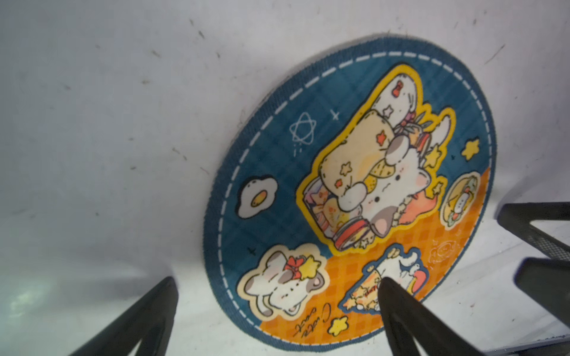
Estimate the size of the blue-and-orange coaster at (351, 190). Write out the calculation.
Actual span ≈ 17.4 cm
Edge pixels: (253, 336), (447, 52)
Span in pixels = sqrt((447 - 253)^2 + (336 - 52)^2) = 344 px
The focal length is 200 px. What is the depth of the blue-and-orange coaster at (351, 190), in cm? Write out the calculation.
Depth = focal length * actual span / span in pixels = 200 * 17.4 / 344 = 10.1 cm
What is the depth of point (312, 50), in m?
0.080
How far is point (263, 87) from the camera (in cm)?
8.0
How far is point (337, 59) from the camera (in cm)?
8.3
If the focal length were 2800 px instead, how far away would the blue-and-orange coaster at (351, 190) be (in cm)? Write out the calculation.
Depth = focal length * actual span / span in pixels = 2800 * 17.4 / 344 = 141.6 cm
